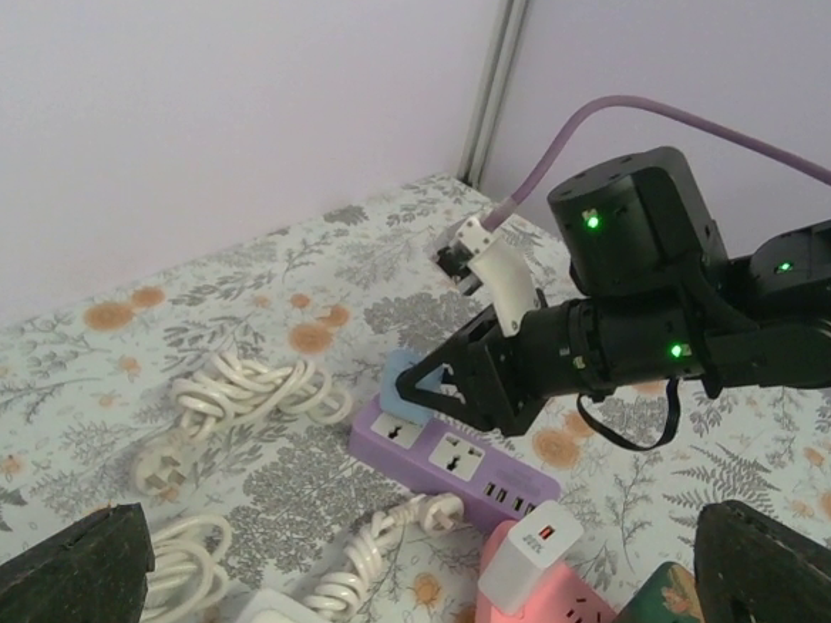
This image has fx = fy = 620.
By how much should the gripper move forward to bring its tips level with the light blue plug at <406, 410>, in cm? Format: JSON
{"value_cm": 31.7}

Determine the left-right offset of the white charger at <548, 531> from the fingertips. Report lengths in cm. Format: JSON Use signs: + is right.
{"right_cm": 7.7}

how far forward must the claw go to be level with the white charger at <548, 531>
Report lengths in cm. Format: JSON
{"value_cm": 19.9}

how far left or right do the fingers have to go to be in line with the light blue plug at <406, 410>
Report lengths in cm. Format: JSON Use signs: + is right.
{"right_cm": -0.6}

